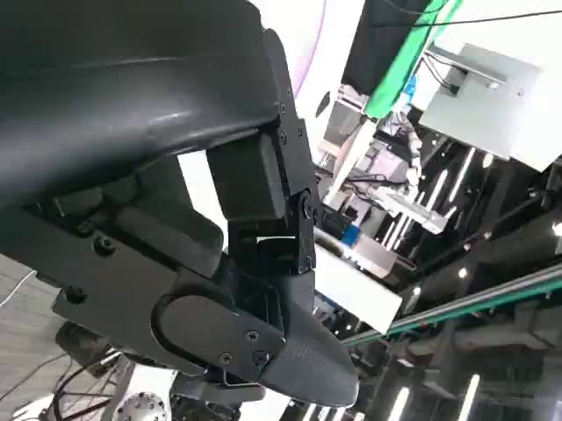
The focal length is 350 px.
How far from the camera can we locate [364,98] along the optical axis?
3.293ft

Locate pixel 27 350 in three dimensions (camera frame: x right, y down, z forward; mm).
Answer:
(-1086, 587, 1440)

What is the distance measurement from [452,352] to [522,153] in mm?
2444

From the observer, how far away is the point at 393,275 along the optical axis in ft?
18.24

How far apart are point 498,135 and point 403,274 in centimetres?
458.6

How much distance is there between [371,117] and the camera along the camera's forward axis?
103.7cm

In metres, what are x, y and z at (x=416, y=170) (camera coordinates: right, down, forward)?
(0.865, -0.274, 2.283)

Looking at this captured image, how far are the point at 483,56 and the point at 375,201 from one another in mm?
1294

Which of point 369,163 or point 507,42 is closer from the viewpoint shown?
point 507,42

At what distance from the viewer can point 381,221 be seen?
5658 millimetres

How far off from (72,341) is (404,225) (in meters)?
4.93

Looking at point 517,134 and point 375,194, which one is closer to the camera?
point 517,134

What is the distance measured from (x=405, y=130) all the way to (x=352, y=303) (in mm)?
1618

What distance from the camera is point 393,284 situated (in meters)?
5.60

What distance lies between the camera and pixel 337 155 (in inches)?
54.94

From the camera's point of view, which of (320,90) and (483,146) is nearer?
(320,90)

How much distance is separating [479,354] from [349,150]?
331.1 centimetres

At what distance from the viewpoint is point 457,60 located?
1.34 m

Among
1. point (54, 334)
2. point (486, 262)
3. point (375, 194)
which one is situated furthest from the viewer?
point (486, 262)

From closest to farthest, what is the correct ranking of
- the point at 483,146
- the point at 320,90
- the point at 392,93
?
the point at 320,90 → the point at 392,93 → the point at 483,146

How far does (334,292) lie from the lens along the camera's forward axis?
312.5 centimetres

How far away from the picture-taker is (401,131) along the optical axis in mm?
2256

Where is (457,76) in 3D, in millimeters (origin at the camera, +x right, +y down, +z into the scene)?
(689, -544, 1372)
